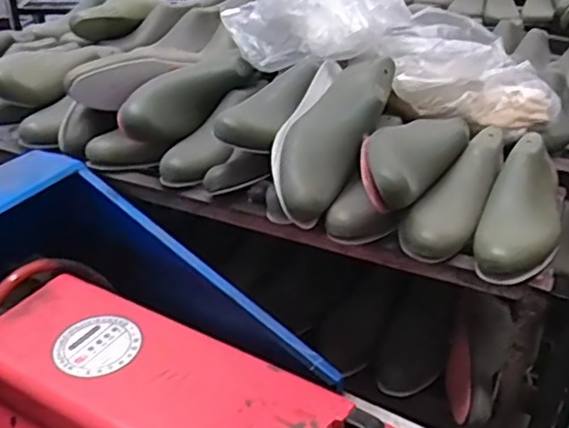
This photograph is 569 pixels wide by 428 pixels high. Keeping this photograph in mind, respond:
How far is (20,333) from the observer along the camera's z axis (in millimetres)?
733

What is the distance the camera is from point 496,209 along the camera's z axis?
753 millimetres

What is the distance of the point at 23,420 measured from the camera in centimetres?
69.8

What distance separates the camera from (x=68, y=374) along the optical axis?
0.680 metres

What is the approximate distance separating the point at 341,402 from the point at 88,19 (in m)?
0.911

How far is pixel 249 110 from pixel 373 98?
0.163 meters

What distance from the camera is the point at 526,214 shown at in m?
0.743

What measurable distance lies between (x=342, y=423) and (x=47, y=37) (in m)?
0.989

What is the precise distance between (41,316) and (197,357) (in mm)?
203

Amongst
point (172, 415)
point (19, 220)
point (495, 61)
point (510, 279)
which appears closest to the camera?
point (172, 415)

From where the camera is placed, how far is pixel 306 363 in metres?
0.832

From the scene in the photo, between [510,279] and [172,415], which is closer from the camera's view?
[172,415]

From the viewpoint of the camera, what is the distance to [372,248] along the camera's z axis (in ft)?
2.603

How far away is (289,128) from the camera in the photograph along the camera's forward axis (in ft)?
2.664

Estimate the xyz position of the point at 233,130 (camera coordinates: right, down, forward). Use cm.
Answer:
(-6.4, -10.4, 79.3)

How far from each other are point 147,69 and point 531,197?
0.575 metres

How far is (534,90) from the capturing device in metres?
0.930

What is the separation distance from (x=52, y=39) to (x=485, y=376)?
98.9 cm

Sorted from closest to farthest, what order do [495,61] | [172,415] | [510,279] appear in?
[172,415] < [510,279] < [495,61]

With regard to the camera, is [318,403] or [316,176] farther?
[316,176]

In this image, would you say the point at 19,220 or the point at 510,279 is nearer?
the point at 510,279

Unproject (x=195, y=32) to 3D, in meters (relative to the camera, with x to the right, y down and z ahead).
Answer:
(-0.172, -0.352, 1.227)

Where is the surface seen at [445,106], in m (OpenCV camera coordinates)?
(0.235, -0.157, 0.921)
